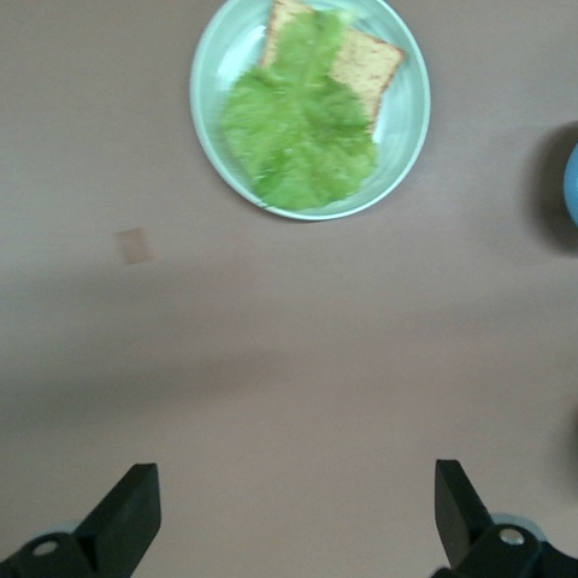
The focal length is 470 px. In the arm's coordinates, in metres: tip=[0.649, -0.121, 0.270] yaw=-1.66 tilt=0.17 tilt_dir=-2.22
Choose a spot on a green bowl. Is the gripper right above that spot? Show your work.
Green bowl: pixel (230, 47)
Going straight down, the gripper lands at: (273, 308)
Error right in the image: about -0.027 m
Error up in the image: about 0.224 m
Image right, in the arm's axes = (cos(yaw), sin(yaw)) = (cos(-1.66), sin(-1.66)) = (-0.089, -0.996)
Image up, in the arm's axes = (-sin(yaw), cos(yaw)) = (0.996, -0.089)
Move = error right * image right + error up * image up = -0.027 * (-0.089, -0.996) + 0.224 * (0.996, -0.089) = (0.226, 0.007) m
Target = tip + move = (0.649, -0.121) + (0.226, 0.007) = (0.875, -0.114) m
Length of the move = sqrt(0.226^2 + 0.007^2) = 0.226 m
Lined up (within 0.02 m)? 0.226 >= 0.02, so no
